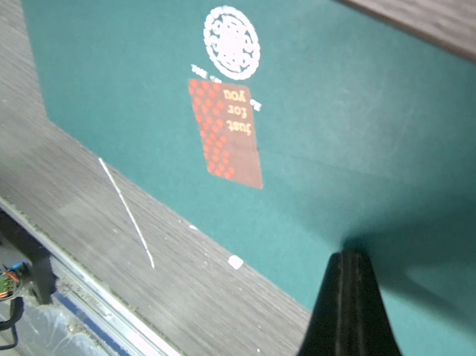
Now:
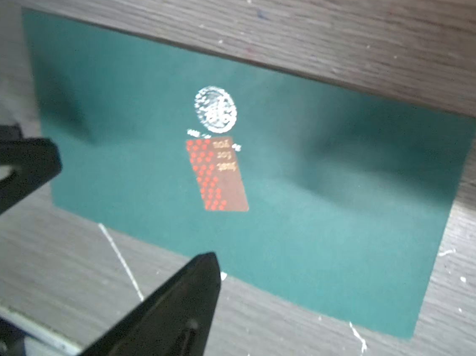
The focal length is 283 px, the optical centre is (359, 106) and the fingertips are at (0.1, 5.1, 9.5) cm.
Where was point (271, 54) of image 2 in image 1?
out of view
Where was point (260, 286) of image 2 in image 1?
[272, 281]
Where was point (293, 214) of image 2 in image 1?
[322, 211]
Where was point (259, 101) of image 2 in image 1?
[297, 44]
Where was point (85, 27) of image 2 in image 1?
out of view
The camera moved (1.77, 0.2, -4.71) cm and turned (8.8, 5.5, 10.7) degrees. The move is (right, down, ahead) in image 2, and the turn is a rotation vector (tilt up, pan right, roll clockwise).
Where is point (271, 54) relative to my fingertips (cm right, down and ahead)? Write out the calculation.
In image 1: out of view, so can't triangulate
Depth ≈ 11.7 cm
Right of the camera ≈ -3.7 cm
Down from the camera ≈ -2.0 cm
From the fingertips = (right, down, depth) - fingertips = (-3.7, -2.0, 11.7) - (0.1, 5.1, 9.5) = (-3.8, -7.1, 2.2) cm
Between the fingers? no
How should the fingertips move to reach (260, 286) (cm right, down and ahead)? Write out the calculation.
In image 1: (272, 281)
Lens distortion: small
Corrected for the turn = (272, 281) rotated by (-8.8, -5.5, -10.7) degrees = (273, 374)
Parallax in y = 374 - 286 = 88 px
Pixels from centre = 374 - 106 = 268 px
Depth = (focal length * move down - pixels from centre * move ahead) / parallax = (283 * 0.2 - 268 * (-4.71)) / 88 = (56.6 - (-1262.28)) / 88 = 1318.88 / 88 = 15.0 cm
Right of the camera ≈ -5.3 cm
Down from the camera ≈ 9.0 cm
From the fingertips = (right, down, depth) - fingertips = (-5.3, 9.0, 15.0) - (0.1, 5.1, 9.5) = (-5.4, 3.9, 5.5) cm
Between the fingers? no
